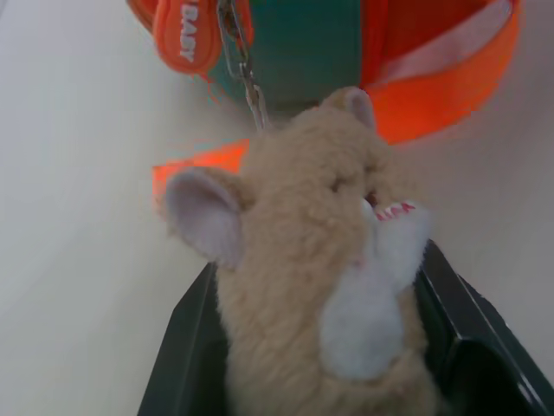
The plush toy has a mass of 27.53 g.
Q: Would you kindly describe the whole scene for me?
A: A light brown plush animal with pale inner ears is in the foreground, with dark gripper fingers on either side of it. Behind it is an orange and teal item with an orange strap and a tag with white lettering, and a metal clasp hangs down towards the toy. Everything is set against a plain, pale surface.
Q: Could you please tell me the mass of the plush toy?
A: The plush toy has a mass of 27.53 g.
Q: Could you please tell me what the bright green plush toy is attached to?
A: The plush toy is actually light brown rather than green, and it appears to hang from a metal clasp and chain.
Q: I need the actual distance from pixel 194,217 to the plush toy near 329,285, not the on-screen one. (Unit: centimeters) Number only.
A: 2.7
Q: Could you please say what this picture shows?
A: The picture shows a fuzzy light brown stuffed animal between dark gripper fingers, with an orange and teal item behind it on a pale surface.
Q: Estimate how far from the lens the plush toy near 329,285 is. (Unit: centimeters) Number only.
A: 5.9
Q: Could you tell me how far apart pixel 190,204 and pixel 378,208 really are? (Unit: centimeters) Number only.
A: 3.8
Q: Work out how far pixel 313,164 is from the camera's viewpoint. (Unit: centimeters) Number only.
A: 6.8
